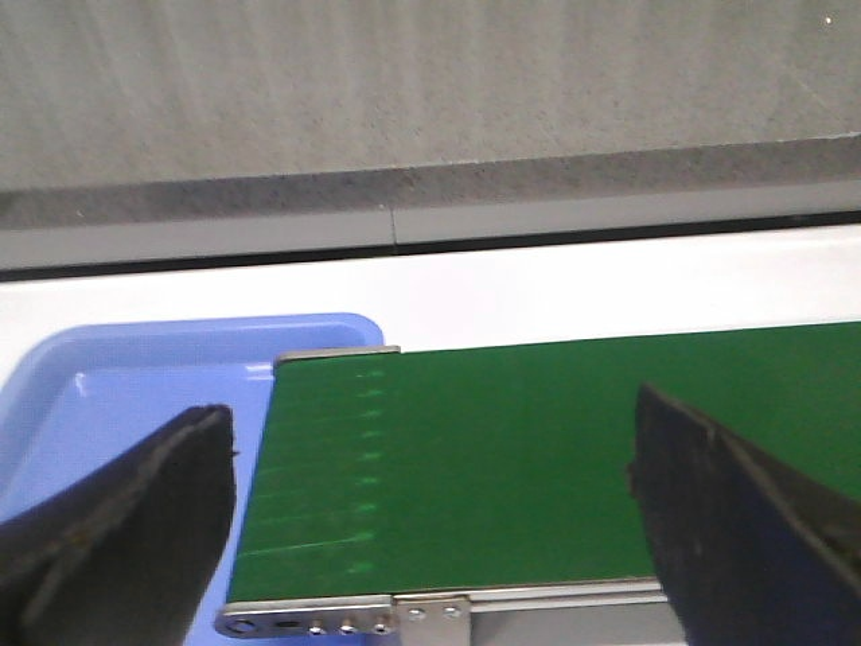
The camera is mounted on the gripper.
Q1. Is the blue tray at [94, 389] less than 71 cm away from the gripper tips or not?
A1. yes

Q2. The green conveyor belt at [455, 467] sits on which side of the fingers, left or right? Answer in a sentence.
A2. The green conveyor belt is positioned to the gripper's right.

Q3. How far forward along the tool axis does the green conveyor belt sit relative to the gripper's fingertips (cm)? Answer in a sentence.
A3. Along the gripper's pointing direction, the green conveyor belt lies ahead of the fingertips by 19 cm.

